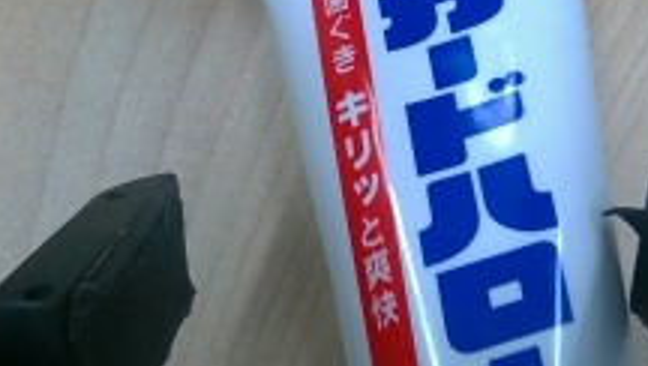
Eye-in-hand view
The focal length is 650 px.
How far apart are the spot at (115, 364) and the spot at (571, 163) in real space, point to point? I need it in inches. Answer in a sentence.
The spot at (571, 163) lies at a distance from the spot at (115, 364) of about 2.7 in.
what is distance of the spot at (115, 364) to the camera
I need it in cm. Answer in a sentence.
In this image, the depth of the spot at (115, 364) is roughly 7.7 cm.
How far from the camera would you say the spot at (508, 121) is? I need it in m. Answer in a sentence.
The camera is separated from the spot at (508, 121) by 0.097 m.
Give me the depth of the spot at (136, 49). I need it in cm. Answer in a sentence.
From where the picture was taken, the spot at (136, 49) is about 13.1 cm away.
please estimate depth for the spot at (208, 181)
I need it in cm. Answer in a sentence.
The distance between the lens and the spot at (208, 181) is 12.7 cm.
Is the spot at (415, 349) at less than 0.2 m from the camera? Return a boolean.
True
